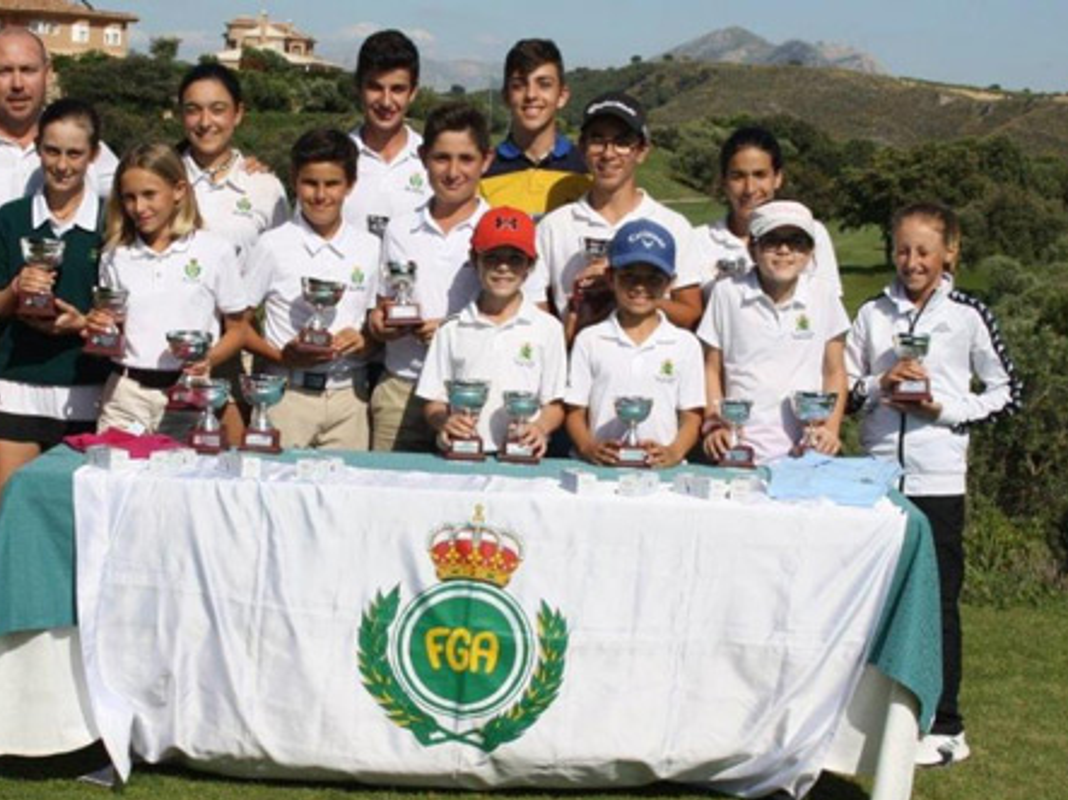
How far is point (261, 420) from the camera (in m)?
5.51
